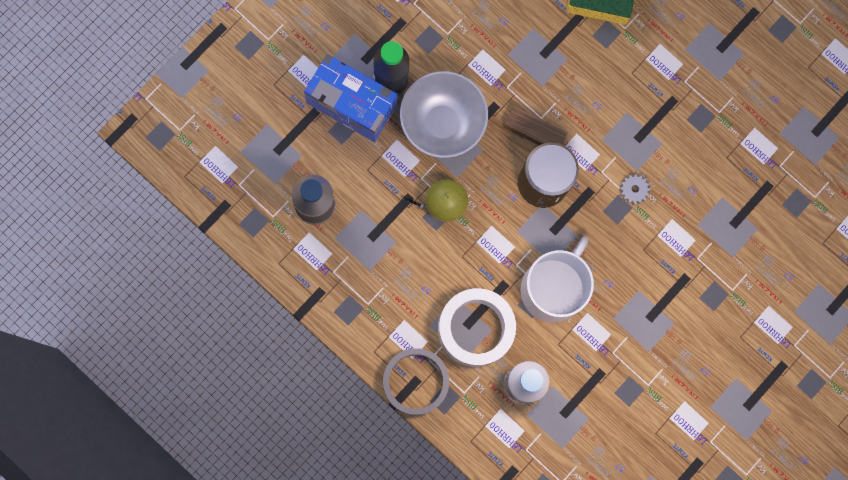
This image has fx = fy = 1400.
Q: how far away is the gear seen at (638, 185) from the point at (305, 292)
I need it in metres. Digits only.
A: 0.50
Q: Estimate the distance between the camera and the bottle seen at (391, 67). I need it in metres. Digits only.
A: 1.92
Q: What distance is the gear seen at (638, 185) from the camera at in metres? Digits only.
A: 2.02
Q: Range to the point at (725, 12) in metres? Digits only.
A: 2.08
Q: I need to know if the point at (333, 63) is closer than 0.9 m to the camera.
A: No
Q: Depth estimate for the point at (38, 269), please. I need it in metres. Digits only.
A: 2.88
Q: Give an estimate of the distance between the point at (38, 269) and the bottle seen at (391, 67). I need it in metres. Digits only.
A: 1.26
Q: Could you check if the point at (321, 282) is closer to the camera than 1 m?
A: No
